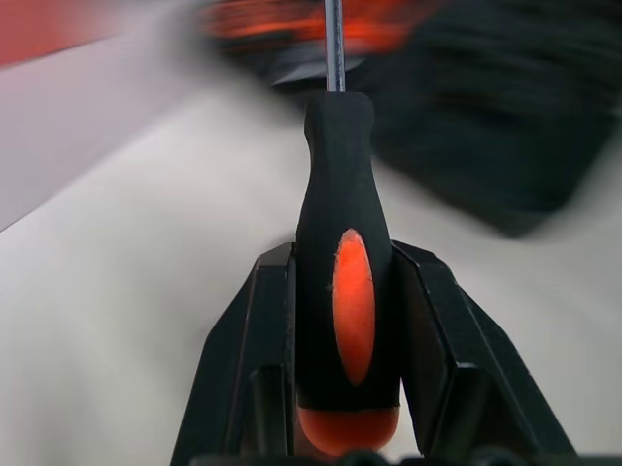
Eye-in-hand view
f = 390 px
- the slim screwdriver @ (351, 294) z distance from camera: 0.075 m
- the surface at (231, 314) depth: 0.067 m
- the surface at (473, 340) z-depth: 0.060 m
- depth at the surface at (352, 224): 0.080 m
